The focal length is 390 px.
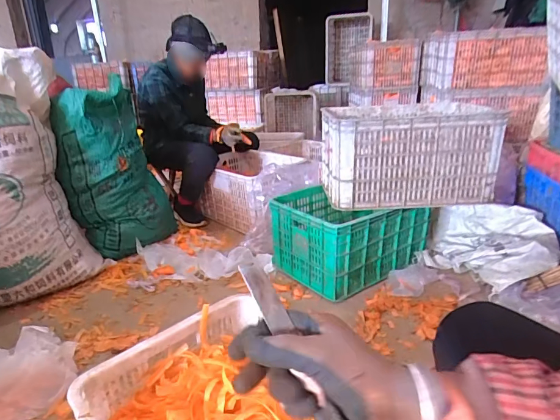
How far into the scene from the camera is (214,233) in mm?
1709

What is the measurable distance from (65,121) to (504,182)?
158.5cm

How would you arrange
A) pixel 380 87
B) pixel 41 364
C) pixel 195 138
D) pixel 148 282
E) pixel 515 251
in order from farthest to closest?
1. pixel 380 87
2. pixel 195 138
3. pixel 148 282
4. pixel 515 251
5. pixel 41 364

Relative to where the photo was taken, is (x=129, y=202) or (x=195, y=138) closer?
(x=129, y=202)

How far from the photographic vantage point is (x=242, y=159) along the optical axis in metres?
2.04

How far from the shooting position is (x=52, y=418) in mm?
836

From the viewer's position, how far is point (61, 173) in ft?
4.50

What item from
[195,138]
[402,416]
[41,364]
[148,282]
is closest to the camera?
[402,416]

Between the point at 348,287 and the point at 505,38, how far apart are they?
1.43 m

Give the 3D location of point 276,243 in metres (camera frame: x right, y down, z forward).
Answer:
(-0.012, 0.117, 1.368)

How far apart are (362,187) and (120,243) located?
0.93 meters

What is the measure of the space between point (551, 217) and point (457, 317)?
1089mm

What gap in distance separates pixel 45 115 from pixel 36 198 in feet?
1.00

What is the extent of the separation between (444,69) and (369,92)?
0.52 m

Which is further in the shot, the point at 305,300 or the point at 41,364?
the point at 305,300

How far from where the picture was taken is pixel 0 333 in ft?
3.71

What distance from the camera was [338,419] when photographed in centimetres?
30.7

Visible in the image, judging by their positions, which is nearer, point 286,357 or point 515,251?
point 286,357

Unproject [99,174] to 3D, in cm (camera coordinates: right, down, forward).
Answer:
(-66.7, -13.2, 140.4)

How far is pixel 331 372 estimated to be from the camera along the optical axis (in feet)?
0.98

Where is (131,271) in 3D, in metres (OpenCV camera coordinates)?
(-0.555, 0.229, 1.425)

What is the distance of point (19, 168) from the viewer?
1.18 metres

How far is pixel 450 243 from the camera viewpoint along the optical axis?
1420 mm
